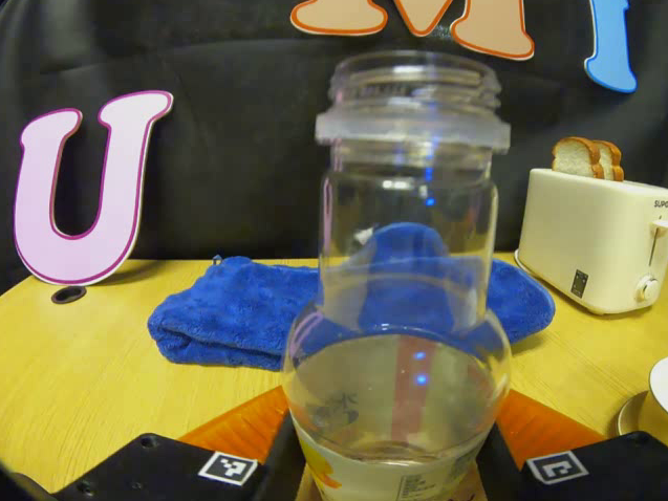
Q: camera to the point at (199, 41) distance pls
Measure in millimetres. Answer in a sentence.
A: The camera's distance to the point at (199, 41) comes out to 325 mm.
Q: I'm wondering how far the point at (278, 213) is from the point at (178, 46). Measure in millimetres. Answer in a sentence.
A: Between the point at (178, 46) and the point at (278, 213), the distance is 296 mm.
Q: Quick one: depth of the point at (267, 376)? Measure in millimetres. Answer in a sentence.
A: Along the camera's viewing axis, the point at (267, 376) is 226 mm out.
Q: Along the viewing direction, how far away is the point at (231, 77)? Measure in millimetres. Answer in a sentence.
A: From the viewpoint of this photo, the point at (231, 77) is 353 mm away.
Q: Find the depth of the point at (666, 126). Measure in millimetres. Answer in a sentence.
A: Looking through the camera, the point at (666, 126) is about 396 mm away.
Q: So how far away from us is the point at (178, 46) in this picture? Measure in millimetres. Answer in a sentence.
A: The range from the camera to the point at (178, 46) is 324 mm.
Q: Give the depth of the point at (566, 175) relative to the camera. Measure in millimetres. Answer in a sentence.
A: Seen from the camera, the point at (566, 175) lies at a depth of 322 mm.
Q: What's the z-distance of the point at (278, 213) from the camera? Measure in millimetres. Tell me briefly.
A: The depth of the point at (278, 213) is 440 mm.
